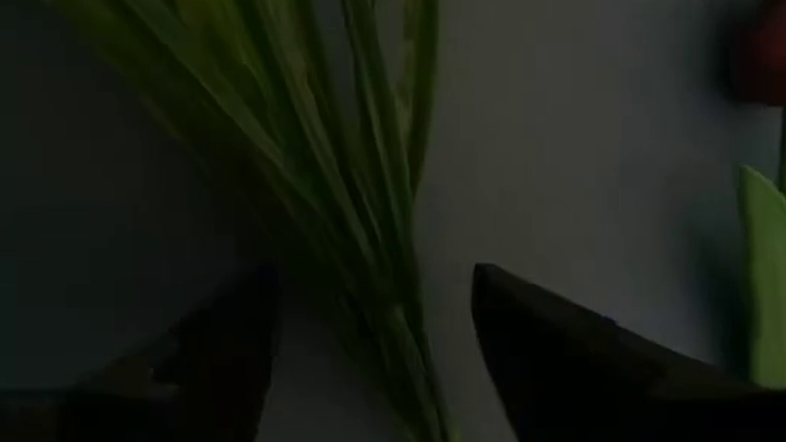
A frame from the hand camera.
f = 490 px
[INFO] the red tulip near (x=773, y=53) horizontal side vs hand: right
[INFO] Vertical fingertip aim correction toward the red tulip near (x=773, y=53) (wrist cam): up
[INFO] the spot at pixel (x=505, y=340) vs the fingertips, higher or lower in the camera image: lower
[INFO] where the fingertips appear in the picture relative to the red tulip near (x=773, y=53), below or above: below
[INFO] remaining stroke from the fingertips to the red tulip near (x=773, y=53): 3.2 cm
